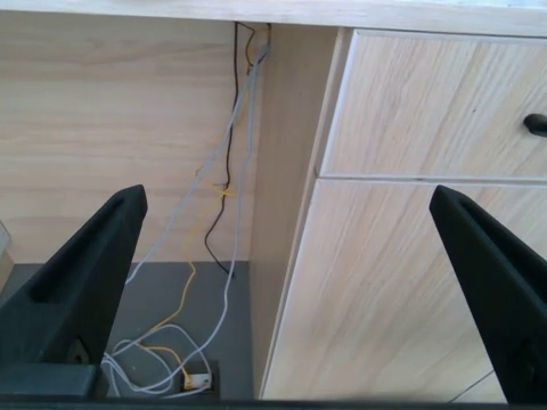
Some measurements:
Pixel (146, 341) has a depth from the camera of 103 cm.
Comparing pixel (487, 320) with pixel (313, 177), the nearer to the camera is pixel (487, 320).
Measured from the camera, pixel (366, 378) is 70 cm away.
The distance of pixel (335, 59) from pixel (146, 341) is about 98 cm.
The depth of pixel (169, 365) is 100 cm.
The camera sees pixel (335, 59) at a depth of 26 cm.
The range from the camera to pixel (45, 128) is 85 cm.
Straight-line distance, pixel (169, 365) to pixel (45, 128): 65 cm.
